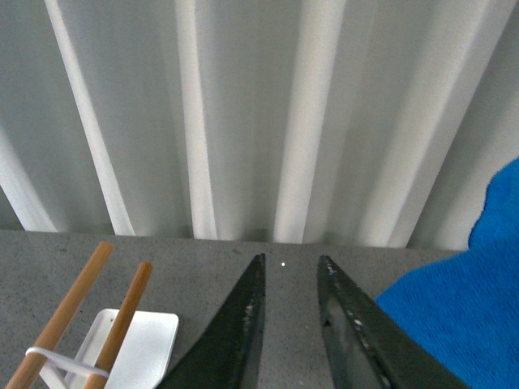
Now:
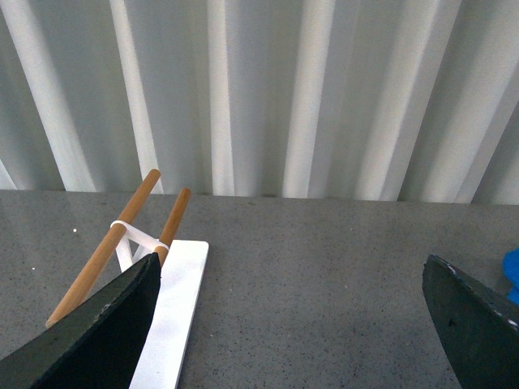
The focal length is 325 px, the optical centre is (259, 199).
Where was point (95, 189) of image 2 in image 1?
[55, 229]
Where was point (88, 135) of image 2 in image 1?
[42, 172]
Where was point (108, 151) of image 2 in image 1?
[69, 187]
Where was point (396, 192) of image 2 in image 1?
[406, 238]
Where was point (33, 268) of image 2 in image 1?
out of view
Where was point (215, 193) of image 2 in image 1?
[195, 235]
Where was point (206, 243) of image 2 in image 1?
[175, 316]
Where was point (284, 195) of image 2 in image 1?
[275, 239]
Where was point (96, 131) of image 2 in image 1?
[53, 166]
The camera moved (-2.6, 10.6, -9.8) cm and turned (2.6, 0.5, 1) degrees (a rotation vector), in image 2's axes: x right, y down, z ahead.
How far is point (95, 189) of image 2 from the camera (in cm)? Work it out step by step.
Same point in image 1: (55, 229)
Lens distortion: small
Corrected for the turn = (55, 229) rotated by (-2.6, -0.5, -1) degrees = (51, 248)
Parallax in y = 248 - 189 = 59 px
Pixels from centre = 248 - 199 = 49 px
Depth = (focal length * move down - pixels from centre * move ahead) / parallax = (325 * 10.6 - 49 * (-9.8)) / 59 = (3445 - (-480.2)) / 59 = 3925.2 / 59 = 66.5 cm
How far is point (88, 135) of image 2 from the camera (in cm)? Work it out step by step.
Same point in image 1: (42, 172)
Lens distortion: small
Corrected for the turn = (42, 172) rotated by (-2.6, -0.5, -1) degrees = (38, 191)
Parallax in y = 191 - 135 = 56 px
Pixels from centre = 191 - 199 = -8 px
Depth = (focal length * move down - pixels from centre * move ahead) / parallax = (325 * 10.6 - (-8) * (-9.8)) / 56 = (3445 - 78.4) / 56 = 3366.6 / 56 = 60.1 cm
